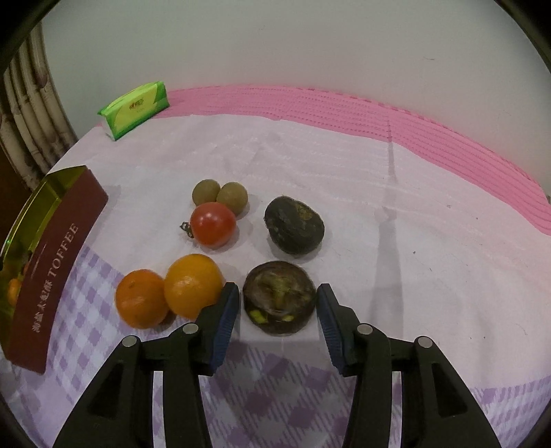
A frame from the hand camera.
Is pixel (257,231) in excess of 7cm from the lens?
Yes.
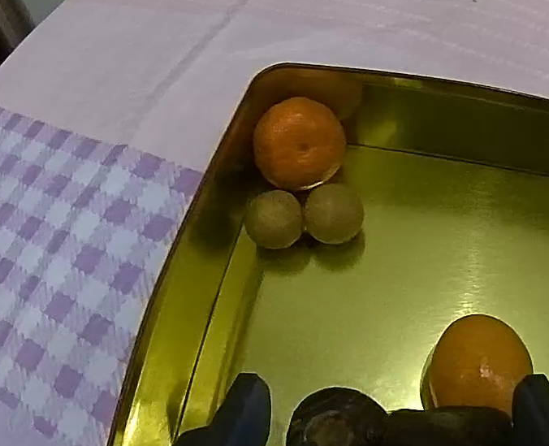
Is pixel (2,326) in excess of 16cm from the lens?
Yes.
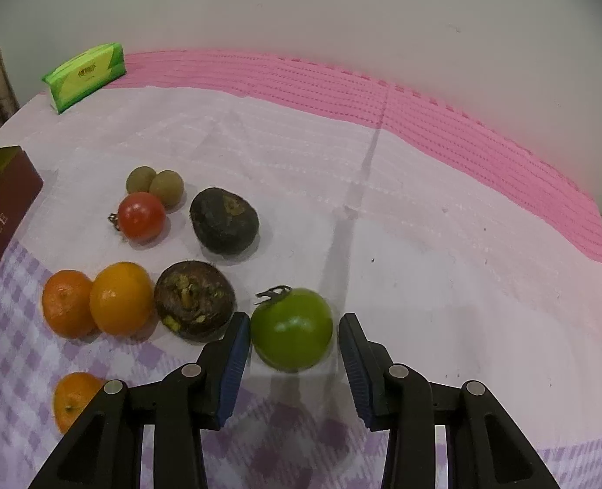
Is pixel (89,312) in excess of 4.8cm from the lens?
Yes.
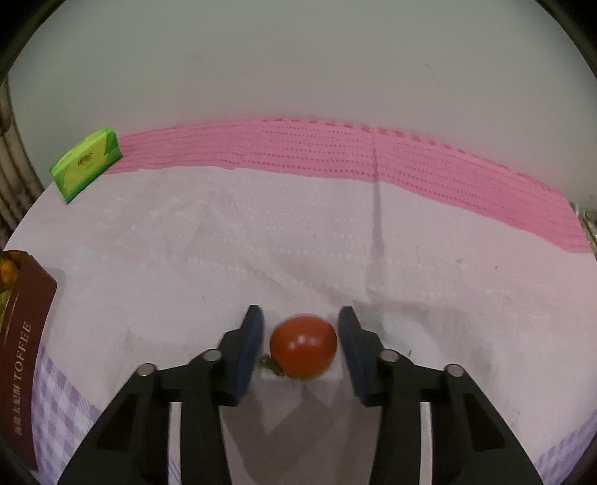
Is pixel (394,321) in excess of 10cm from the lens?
Yes.
